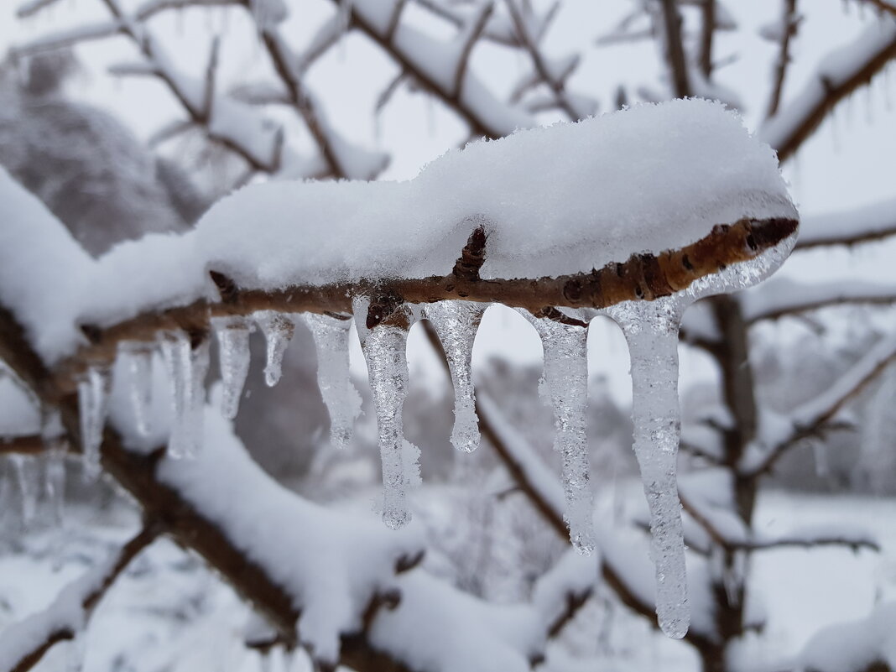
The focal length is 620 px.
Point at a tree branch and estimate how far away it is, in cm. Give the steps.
Position in the image: (470, 289)
Endpoints: (61, 369), (792, 229)
Size in pixels = √((792 - 61)² + (369 - 229)²) = 744 px
True size ≈ 18.1 cm
Distance from the camera = focal length × true size / size in pixels = 620 × 18.1 / 744 = 15.1 cm
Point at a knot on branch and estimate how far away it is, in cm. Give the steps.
Position in the image: (471, 256)
Endpoints: (463, 279), (483, 225)
Size in pixels = √((483 - 463)² + (279 - 225)²) = 58 px
True size ≈ 1.4 cm
Distance from the camera = focal length × true size / size in pixels = 620 × 1.4 / 58 = 15.0 cm
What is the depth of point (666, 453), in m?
0.166
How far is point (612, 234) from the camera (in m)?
0.135
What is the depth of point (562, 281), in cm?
14.4
